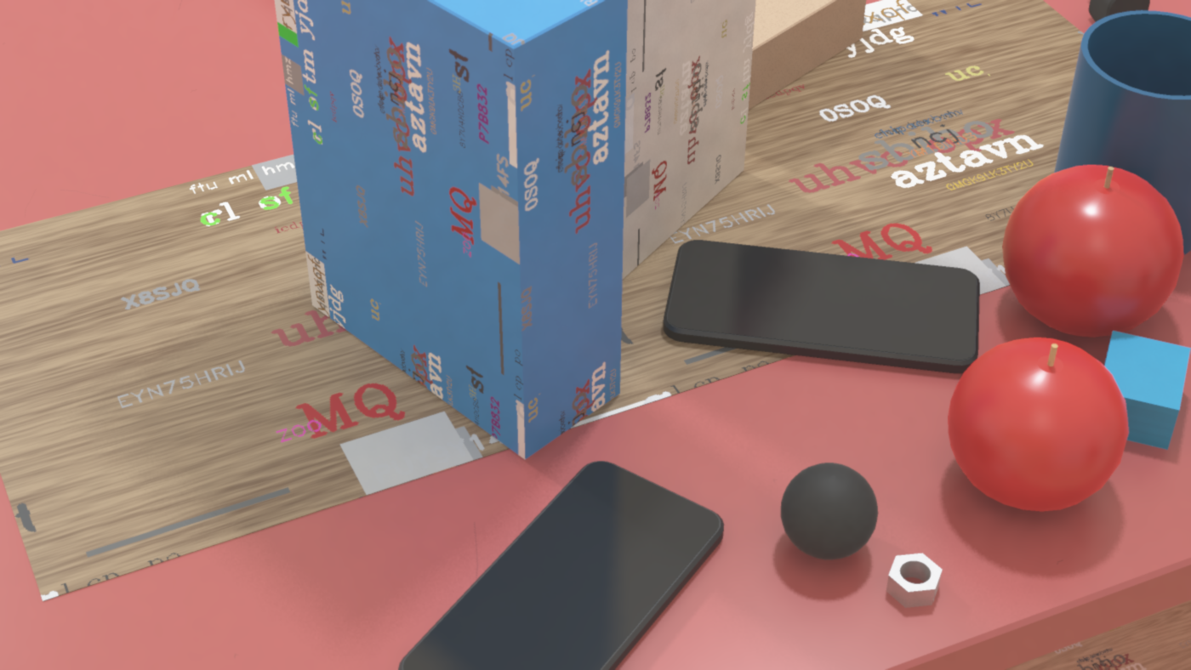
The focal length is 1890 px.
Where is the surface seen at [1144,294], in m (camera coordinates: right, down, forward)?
(0.245, -0.018, 0.844)

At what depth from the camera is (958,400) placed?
2.578 ft

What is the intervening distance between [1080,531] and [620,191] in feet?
0.790

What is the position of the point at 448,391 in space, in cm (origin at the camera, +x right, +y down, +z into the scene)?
(-6.5, 2.5, 84.2)

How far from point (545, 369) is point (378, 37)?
15.7 centimetres

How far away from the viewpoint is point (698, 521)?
786mm

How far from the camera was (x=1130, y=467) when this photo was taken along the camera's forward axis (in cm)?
82.3

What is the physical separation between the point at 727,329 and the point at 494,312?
5.53 inches

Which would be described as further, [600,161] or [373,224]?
[373,224]

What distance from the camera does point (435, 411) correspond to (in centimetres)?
84.6

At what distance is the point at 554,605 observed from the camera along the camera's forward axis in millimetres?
752

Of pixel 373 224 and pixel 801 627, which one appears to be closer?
pixel 801 627

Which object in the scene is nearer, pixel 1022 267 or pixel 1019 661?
pixel 1019 661

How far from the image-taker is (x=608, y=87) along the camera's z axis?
736mm

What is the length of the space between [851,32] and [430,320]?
363 millimetres

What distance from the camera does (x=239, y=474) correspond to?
0.816 meters

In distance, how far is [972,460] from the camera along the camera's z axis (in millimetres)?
778
